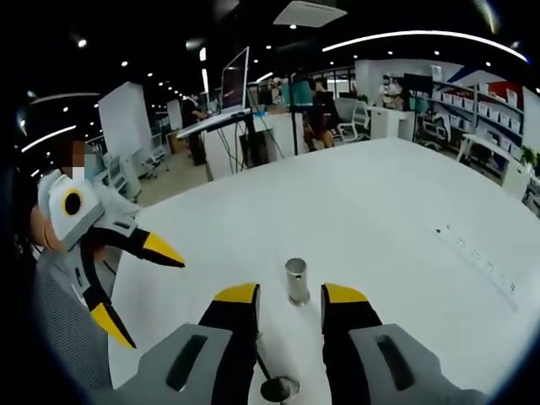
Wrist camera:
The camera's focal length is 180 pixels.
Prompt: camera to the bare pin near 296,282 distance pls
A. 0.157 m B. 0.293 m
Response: A

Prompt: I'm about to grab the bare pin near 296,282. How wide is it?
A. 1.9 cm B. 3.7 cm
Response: A

